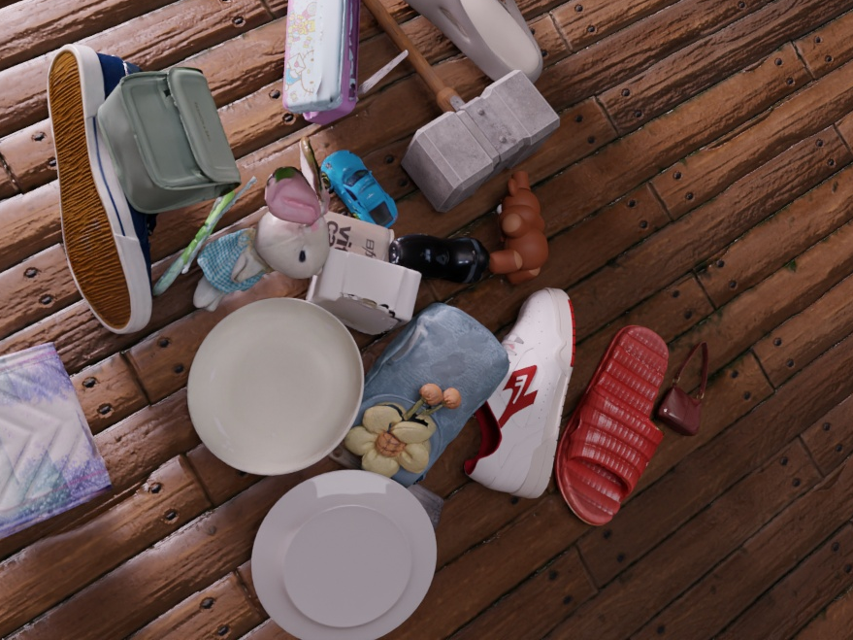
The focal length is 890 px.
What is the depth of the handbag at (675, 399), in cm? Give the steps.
Edge pixels: (702, 341), (686, 436)
True size across the view ≈ 11.7 cm
Size in pixels = √((702 − 686)² + (436 − 341)²) = 96 px
Depth = focal length × true size / size in pixels = 890 × 11.7 / 96 = 108.5 cm
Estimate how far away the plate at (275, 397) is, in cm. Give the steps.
Edge pixels: (187, 386), (363, 386)
True size across the view ≈ 18.0 cm
Size in pixels = 363 − 187 = 176 px
Depth = focal length × true size / size in pixels = 890 × 18.0 / 176 = 91.0 cm
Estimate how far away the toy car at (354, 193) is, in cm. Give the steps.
Edge pixels: (329, 154), (388, 228)
True size across the view ≈ 10.6 cm
Size in pixels = √((388 − 329)² + (228 − 154)²) = 95 px
Depth = focal length × true size / size in pixels = 890 × 10.6 / 95 = 99.3 cm
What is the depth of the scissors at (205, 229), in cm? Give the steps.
Edge pixels: (252, 177), (163, 292)
True size across the view ≈ 14.7 cm
Size in pixels = √((252 − 163)² + (292 − 177)²) = 145 px
Depth = focal length × true size / size in pixels = 890 × 14.7 / 145 = 90.2 cm
